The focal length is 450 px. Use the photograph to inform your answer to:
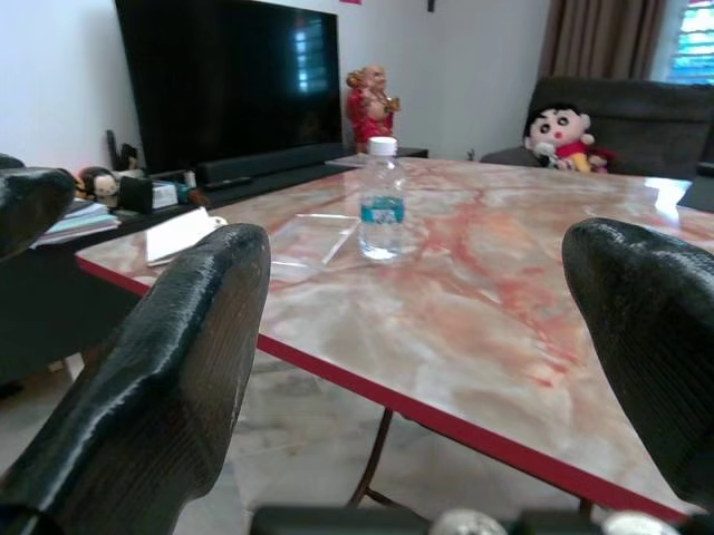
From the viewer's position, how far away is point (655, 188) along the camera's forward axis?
0.833m

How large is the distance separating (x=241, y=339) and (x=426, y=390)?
24.7cm

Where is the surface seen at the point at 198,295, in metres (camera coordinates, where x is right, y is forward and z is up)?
(-0.023, 0.065, -0.005)

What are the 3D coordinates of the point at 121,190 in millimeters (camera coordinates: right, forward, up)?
(-697, 1343, 208)

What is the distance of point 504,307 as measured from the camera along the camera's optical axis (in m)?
0.410

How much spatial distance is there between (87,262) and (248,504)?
740 millimetres

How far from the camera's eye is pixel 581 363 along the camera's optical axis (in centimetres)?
32.8

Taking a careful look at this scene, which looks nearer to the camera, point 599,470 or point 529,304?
point 599,470

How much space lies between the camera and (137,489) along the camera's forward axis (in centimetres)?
6.1

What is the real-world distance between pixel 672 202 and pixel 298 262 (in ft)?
2.100

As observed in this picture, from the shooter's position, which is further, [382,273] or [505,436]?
[382,273]

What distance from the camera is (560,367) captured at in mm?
326

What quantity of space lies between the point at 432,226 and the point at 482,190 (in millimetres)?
253

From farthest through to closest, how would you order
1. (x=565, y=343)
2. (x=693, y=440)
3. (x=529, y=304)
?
(x=529, y=304)
(x=565, y=343)
(x=693, y=440)

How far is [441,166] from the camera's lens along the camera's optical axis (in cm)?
106.3

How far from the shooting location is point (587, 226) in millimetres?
95

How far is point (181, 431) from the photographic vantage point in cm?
6.2

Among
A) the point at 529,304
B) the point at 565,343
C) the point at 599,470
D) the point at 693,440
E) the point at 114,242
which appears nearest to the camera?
the point at 693,440

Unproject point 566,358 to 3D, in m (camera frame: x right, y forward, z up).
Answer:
(0.156, 0.336, -0.073)

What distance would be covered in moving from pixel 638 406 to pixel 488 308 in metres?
0.339

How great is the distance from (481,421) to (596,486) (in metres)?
0.066

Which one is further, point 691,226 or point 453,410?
point 691,226

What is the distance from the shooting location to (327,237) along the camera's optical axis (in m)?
0.589
